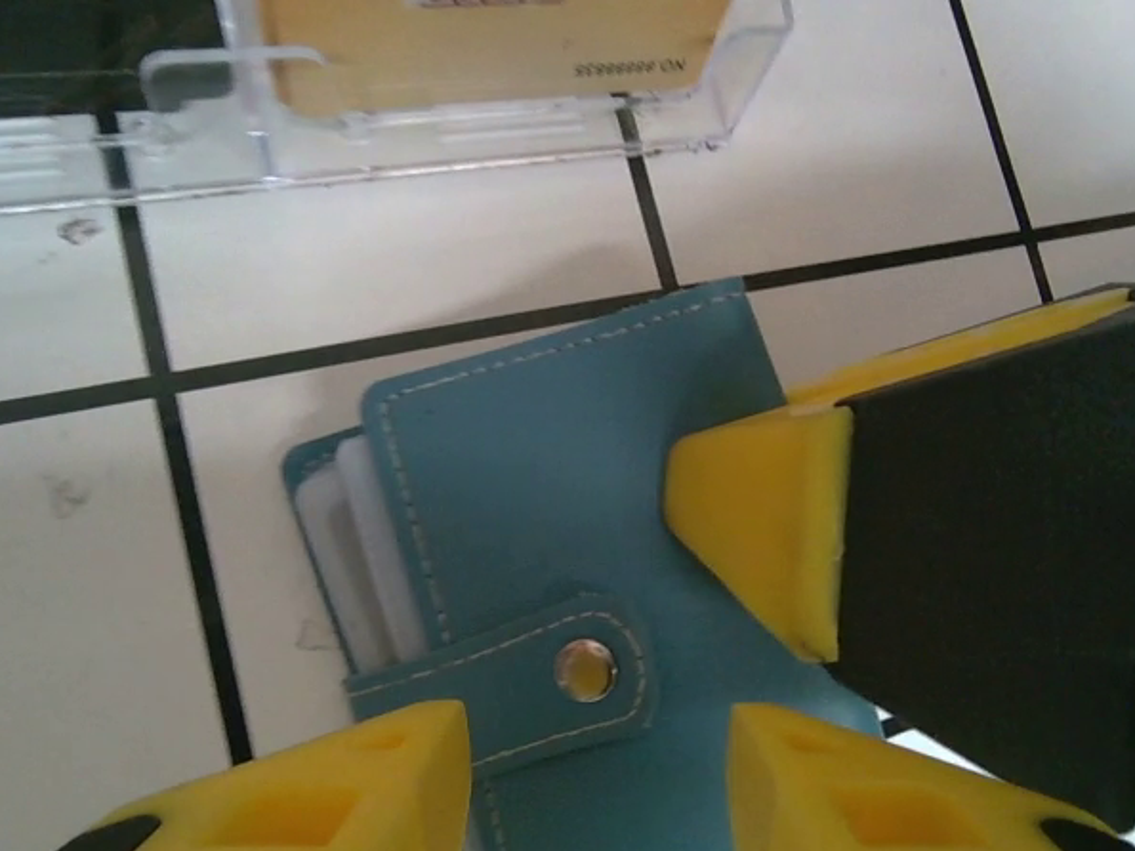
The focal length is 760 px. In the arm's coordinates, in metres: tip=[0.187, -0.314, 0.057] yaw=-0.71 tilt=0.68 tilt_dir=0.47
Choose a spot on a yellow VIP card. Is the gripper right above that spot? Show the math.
Yellow VIP card: pixel (397, 52)
Spot straight below the gripper: (555, 709)
Error right in the image ≈ -0.028 m
Error up in the image ≈ 0.113 m
Image right, in the arm's axes = (cos(yaw), sin(yaw)) = (cos(-0.71), sin(-0.71)) = (0.758, -0.652)
Image up, in the arm's axes = (-sin(yaw), cos(yaw)) = (0.652, 0.758)
Move = error right * image right + error up * image up = -0.028 * (0.758, -0.652) + 0.113 * (0.652, 0.758) = (0.052, 0.104) m
Target = tip + move = (0.187, -0.314) + (0.052, 0.104) = (0.239, -0.210) m
Length of the move = sqrt(0.052^2 + 0.104^2) = 0.116 m
Lined up (within 0.02 m)? 0.116 >= 0.02, so no
